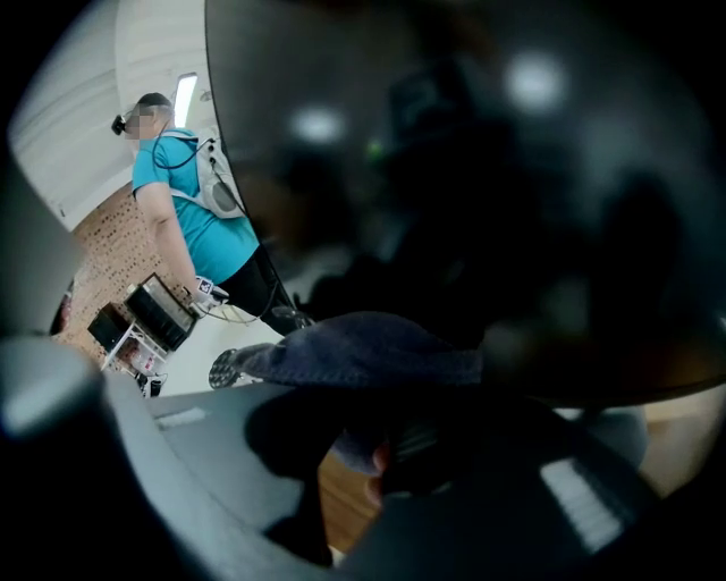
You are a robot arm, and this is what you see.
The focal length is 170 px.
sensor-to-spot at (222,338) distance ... 1.7 m
